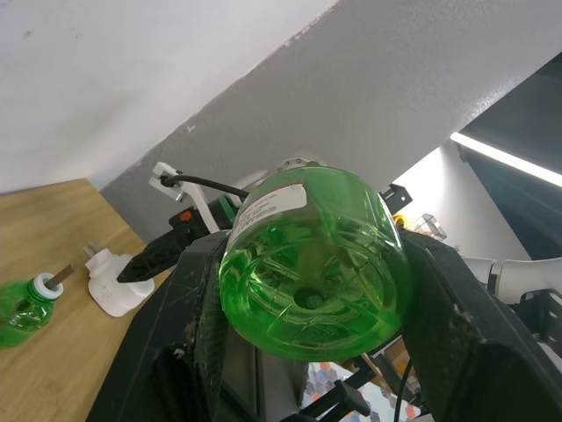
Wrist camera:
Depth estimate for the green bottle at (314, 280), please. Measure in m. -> I'd say 0.075 metres.
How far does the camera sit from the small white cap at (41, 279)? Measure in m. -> Close to 0.257 metres.
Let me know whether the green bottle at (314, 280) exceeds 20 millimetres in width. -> Yes
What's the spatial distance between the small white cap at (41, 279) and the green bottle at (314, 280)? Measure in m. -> Roughly 0.262 metres in a straight line.
